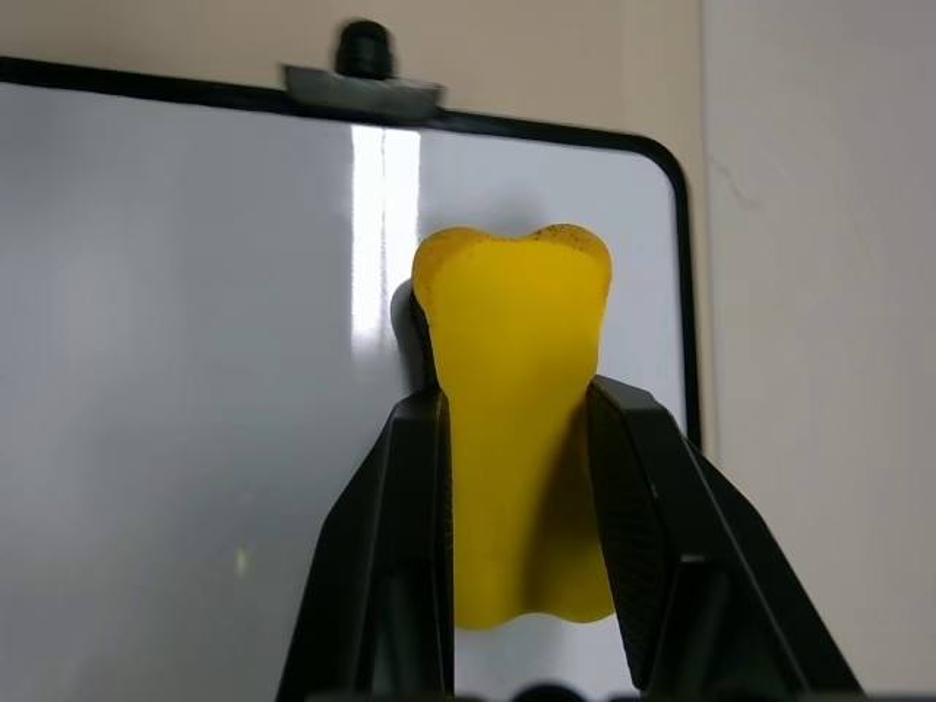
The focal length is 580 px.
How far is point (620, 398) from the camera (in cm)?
8.9
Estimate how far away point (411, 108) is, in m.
0.113
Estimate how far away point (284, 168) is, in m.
0.107
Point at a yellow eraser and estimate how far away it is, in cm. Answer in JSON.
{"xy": [512, 309], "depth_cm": 9.5}
